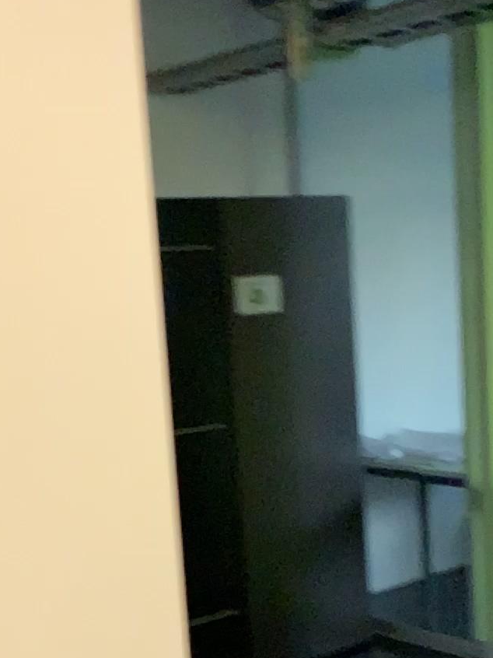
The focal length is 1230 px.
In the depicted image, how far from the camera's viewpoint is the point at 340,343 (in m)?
4.95

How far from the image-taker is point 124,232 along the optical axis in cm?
112

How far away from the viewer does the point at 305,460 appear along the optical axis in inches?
189

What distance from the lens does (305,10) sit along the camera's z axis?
14.0ft

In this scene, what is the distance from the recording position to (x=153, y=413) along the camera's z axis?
1.14 metres

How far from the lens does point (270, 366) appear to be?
4.70 meters
